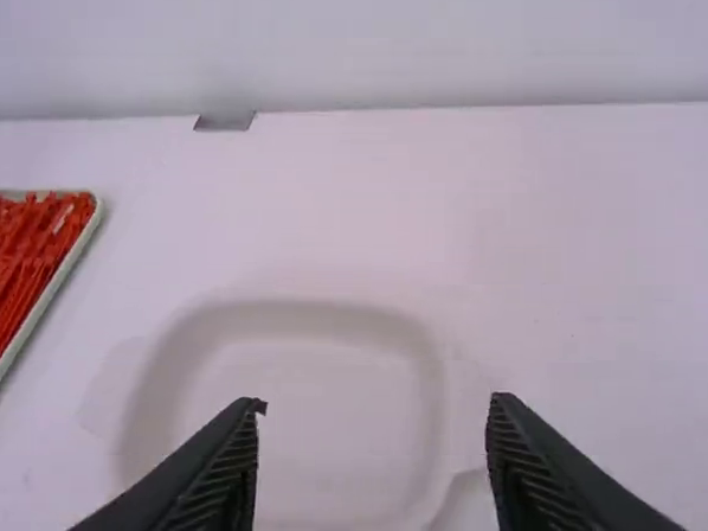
Give the straight-line distance between the shallow white oval dish at (314, 341) and the tool tip.
Answer:
0.231m.
